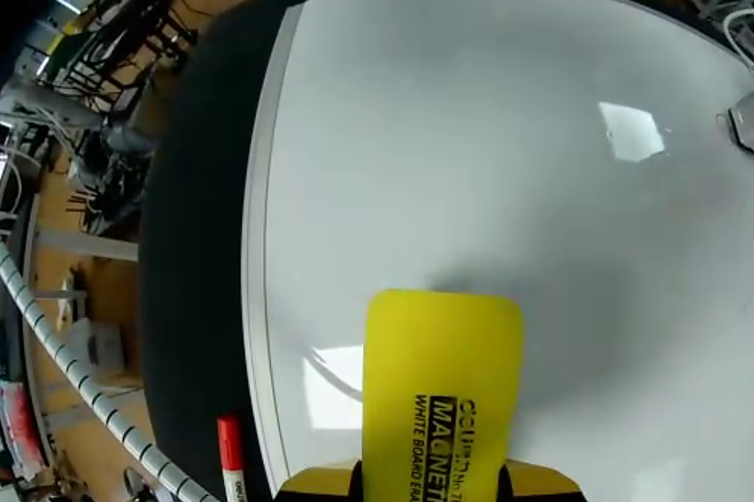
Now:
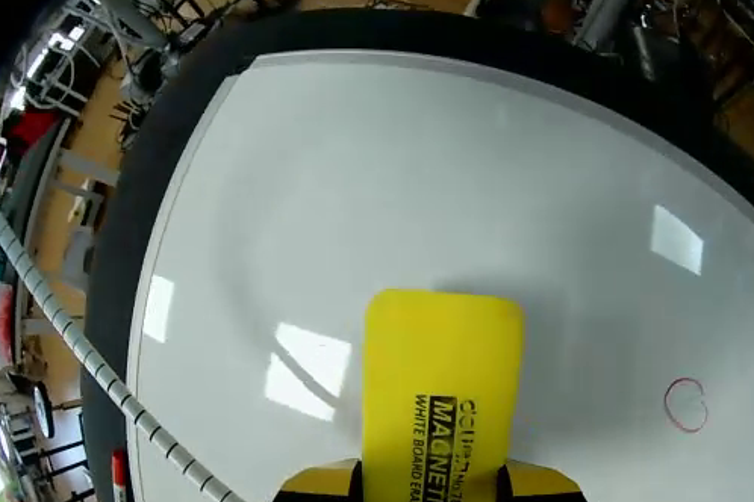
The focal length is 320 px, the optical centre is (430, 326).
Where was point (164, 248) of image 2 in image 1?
[287, 107]
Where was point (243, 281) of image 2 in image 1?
[416, 87]
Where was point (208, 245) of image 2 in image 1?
[356, 80]
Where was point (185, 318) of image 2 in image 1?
[347, 138]
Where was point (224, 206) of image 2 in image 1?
[362, 55]
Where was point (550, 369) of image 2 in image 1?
[654, 104]
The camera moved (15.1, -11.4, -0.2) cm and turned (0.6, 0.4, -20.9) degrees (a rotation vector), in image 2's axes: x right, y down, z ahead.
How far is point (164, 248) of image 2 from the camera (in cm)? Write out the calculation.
Same point in image 1: (287, 107)
Lens distortion: too large to triangulate
Depth: about 16.3 cm
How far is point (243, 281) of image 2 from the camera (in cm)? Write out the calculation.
Same point in image 1: (416, 87)
Lens distortion: too large to triangulate
Depth: about 16.0 cm
